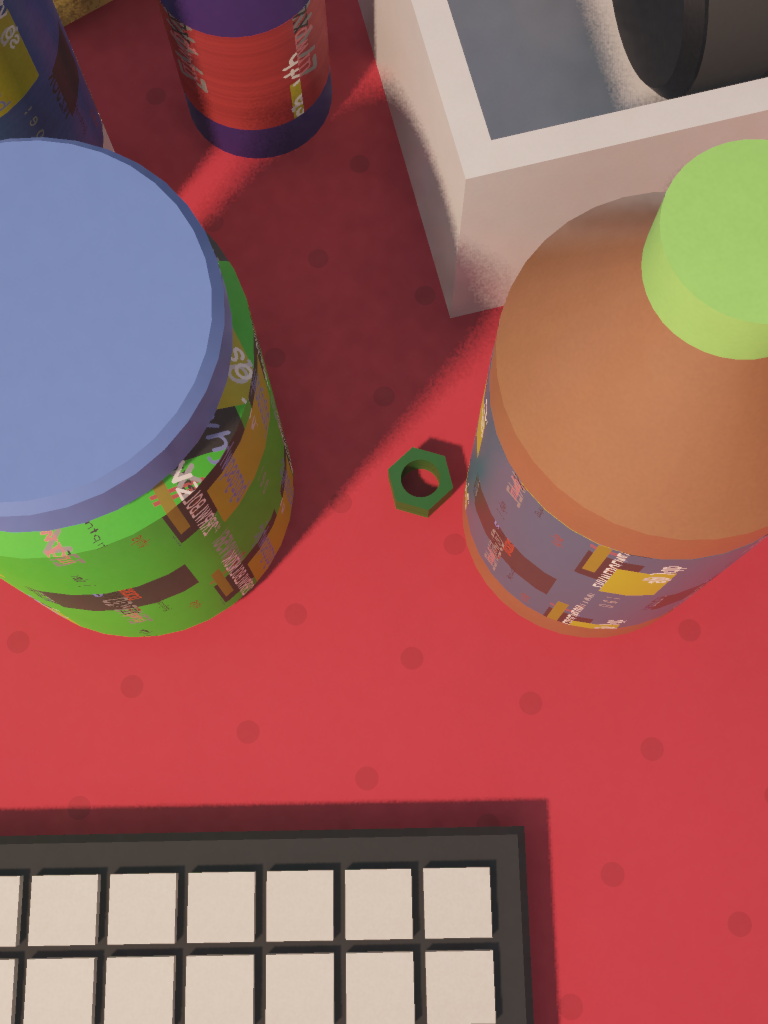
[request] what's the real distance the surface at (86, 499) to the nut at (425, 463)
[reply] I'd say 134 mm.
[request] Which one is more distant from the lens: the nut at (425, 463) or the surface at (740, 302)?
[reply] The nut at (425, 463) is deeper.
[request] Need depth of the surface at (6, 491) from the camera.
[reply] It's about 200 mm away.
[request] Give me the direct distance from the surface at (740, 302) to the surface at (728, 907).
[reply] Roughly 186 mm in a straight line.
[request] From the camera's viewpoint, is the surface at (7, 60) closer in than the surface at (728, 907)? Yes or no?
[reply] yes
